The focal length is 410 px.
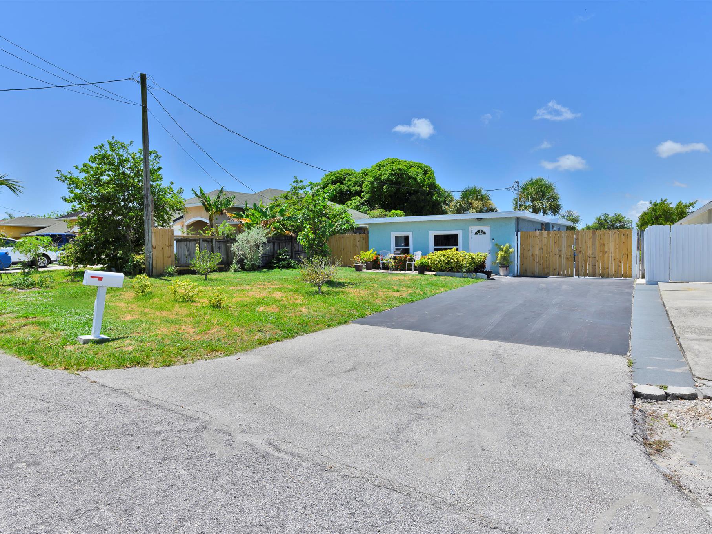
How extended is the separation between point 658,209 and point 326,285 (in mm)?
33810

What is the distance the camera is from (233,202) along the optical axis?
1285 inches

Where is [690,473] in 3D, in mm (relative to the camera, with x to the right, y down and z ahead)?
(2219, 1364, 2657)

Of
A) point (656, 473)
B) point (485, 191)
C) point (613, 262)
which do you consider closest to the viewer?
point (656, 473)

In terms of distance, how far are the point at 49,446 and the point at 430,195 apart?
126 ft

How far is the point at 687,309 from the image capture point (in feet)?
27.6

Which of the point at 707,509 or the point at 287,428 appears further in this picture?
the point at 287,428

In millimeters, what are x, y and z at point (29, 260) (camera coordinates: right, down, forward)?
(-11102, -229, 14285)

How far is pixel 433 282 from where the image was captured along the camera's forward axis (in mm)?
14178

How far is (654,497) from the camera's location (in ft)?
7.75

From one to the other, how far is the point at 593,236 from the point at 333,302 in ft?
41.8

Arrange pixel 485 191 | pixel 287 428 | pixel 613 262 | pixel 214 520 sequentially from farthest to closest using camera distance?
pixel 485 191, pixel 613 262, pixel 287 428, pixel 214 520

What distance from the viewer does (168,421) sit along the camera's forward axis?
3.53 metres

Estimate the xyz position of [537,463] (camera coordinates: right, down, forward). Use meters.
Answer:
(1.24, 1.34, 2.77)

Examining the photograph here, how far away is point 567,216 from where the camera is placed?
49.4 m

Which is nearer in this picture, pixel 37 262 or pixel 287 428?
pixel 287 428

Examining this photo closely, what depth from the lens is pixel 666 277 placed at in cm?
1345

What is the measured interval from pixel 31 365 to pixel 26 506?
3.60m

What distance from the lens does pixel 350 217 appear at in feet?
42.8

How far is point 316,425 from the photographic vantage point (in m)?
3.44

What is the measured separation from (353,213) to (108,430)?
24144 mm

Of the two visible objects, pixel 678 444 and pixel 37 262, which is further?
pixel 37 262

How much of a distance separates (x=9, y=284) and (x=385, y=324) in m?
11.7
